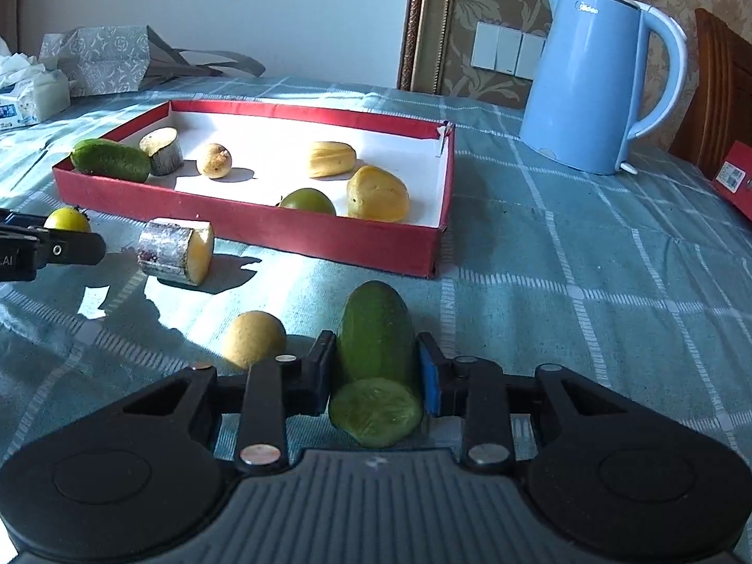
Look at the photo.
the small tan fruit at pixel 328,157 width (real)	1.1 in
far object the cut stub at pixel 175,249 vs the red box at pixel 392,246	the red box
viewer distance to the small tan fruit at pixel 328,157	12.1 in
